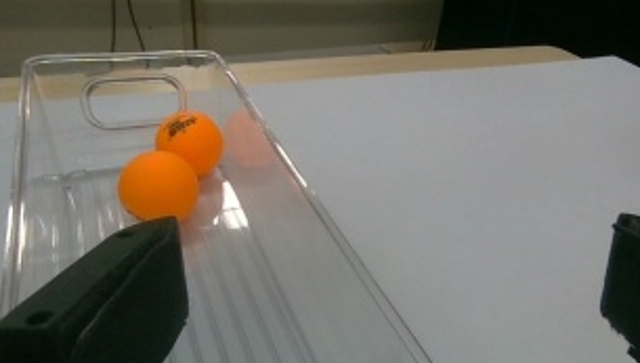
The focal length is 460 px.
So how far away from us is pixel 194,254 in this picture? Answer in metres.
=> 0.246
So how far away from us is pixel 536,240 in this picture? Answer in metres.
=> 0.285
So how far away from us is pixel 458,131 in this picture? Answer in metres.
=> 0.393
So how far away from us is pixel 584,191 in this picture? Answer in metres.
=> 0.337
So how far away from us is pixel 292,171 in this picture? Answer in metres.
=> 0.192
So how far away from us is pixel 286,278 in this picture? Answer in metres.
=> 0.239
